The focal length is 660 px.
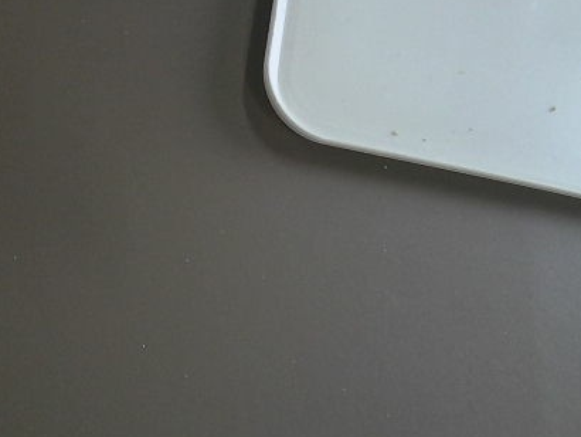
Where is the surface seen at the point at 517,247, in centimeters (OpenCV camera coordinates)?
(11.8, 1.5, 34.5)

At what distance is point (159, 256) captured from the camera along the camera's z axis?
287 millimetres

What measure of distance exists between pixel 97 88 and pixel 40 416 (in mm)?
138

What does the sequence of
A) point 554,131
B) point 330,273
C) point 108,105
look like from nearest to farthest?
point 108,105, point 330,273, point 554,131

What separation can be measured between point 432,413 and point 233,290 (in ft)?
0.368

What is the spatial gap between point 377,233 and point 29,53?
0.179 metres

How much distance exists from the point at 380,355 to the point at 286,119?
0.388 ft

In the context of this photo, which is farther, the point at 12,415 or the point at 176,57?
the point at 176,57

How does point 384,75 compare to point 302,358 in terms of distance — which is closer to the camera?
point 302,358

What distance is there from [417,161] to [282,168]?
6.9 cm

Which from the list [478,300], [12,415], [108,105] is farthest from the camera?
[478,300]

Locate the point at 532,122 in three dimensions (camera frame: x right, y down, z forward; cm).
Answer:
(13.1, -5.2, 35.7)

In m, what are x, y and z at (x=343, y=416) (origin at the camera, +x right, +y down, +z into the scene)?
(0.024, 0.089, 0.303)

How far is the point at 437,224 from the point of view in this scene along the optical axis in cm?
33.2

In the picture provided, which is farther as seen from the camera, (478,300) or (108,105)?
(478,300)

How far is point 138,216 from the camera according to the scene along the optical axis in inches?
11.27

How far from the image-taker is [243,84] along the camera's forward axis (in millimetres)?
309

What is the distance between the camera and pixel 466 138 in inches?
13.50

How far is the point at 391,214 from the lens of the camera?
1.065 ft

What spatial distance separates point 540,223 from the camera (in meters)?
0.351

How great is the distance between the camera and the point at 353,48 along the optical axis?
1.081 feet

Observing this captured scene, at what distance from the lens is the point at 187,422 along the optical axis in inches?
11.09

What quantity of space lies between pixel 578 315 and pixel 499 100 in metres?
0.121
